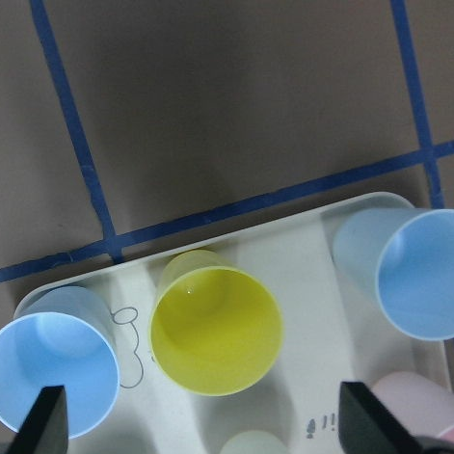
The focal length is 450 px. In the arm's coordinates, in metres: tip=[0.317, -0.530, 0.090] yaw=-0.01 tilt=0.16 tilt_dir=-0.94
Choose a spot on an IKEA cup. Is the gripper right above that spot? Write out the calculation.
IKEA cup: at (57, 344)
Where the gripper would land: (167, 284)
Offset right in the picture ≈ -0.068 m
Offset up in the picture ≈ -0.034 m
Picture right, in the arm's axes = (cos(yaw), sin(yaw)) = (cos(-0.01), sin(-0.01)) = (1.000, -0.010)
Picture up, in the arm's axes = (-sin(yaw), cos(yaw)) = (0.010, 1.000)
Move = offset right × picture right + offset up × picture up = -0.068 × (1.000, -0.010) + (-0.034) × (0.010, 1.000) = (-0.068, -0.033) m
New position = tip + move = (0.317, -0.530) + (-0.068, -0.033) = (0.249, -0.563) m
Distance to move = √((-0.068)² + (-0.033)²) = 0.076 m
Lined up (within 0.02 m)? 0.076 ≥ 0.02, so no
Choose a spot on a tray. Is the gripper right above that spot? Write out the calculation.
Tray: at (339, 337)
Where the gripper would land: (167, 284)
Offset right in the picture ≈ 0.110 m
Offset up in the picture ≈ -0.041 m
Picture right, in the arm's axes = (cos(yaw), sin(yaw)) = (cos(-0.01), sin(-0.01)) = (1.000, -0.010)
Picture up, in the arm's axes = (-sin(yaw), cos(yaw)) = (0.010, 1.000)
Move = offset right × picture right + offset up × picture up = 0.110 × (1.000, -0.010) + (-0.041) × (0.010, 1.000) = (0.110, -0.042) m
New position = tip + move = (0.317, -0.530) + (0.110, -0.042) = (0.427, -0.572) m
Distance to move = √(0.110² + (-0.042)²) = 0.118 m
Lined up (within 0.02 m)? 0.118 ≥ 0.02, so no
